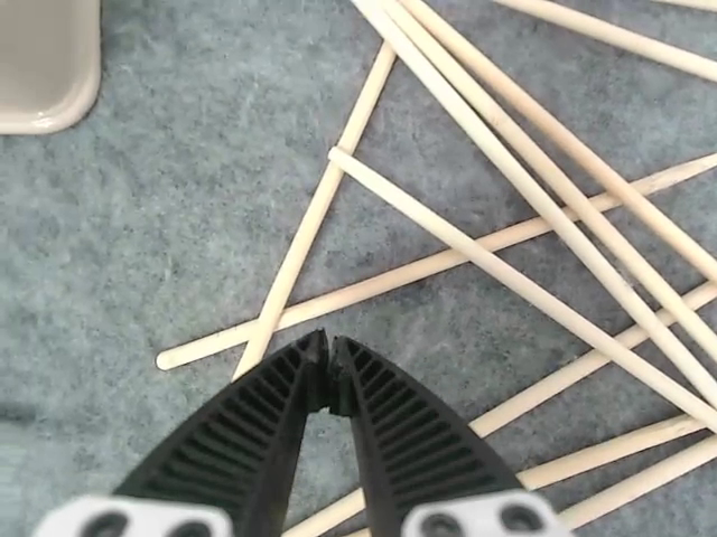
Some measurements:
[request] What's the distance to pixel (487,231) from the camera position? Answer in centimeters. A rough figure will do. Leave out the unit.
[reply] 17
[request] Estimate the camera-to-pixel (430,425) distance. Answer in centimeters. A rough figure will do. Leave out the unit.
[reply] 10
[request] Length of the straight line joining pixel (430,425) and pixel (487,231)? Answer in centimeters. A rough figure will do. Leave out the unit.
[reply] 9
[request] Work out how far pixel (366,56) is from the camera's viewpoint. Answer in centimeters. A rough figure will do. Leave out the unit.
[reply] 17
